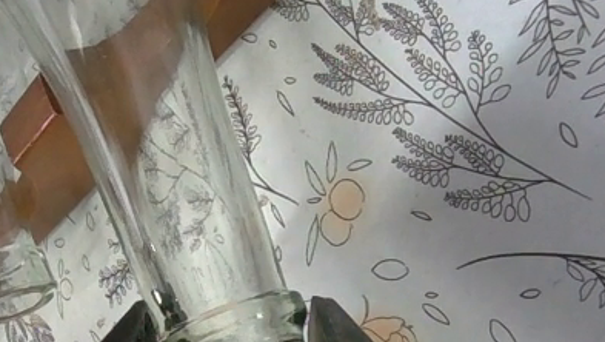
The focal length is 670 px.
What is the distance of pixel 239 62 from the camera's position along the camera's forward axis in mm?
197

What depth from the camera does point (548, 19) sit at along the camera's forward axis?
0.482 ft

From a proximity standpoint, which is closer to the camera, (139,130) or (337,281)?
(139,130)

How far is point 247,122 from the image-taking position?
7.63 inches

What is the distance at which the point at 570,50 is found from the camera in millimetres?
144

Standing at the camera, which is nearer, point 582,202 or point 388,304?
point 582,202

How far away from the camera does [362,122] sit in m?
0.17

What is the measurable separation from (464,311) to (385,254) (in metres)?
0.02

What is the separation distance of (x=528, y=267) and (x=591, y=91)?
3.8 centimetres

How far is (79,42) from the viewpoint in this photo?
128 mm

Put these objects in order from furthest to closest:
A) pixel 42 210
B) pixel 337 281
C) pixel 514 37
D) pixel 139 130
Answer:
pixel 42 210 > pixel 337 281 > pixel 514 37 > pixel 139 130

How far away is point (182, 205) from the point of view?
0.414 ft

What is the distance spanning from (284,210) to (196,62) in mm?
61

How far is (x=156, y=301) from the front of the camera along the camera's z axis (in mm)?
127

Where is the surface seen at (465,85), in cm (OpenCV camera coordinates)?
(3.6, -1.9, 15.7)

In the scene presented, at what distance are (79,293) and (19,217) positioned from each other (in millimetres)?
35

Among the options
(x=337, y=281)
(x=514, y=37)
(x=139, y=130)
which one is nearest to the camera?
(x=139, y=130)

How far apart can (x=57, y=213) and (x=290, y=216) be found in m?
0.10

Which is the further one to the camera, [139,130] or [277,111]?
[277,111]

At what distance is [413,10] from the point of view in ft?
0.54

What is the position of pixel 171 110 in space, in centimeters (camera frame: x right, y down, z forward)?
(-2.6, -1.2, 12.9)

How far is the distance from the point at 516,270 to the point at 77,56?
0.10m

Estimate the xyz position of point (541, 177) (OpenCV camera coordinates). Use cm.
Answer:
(5.0, 0.2, 14.5)
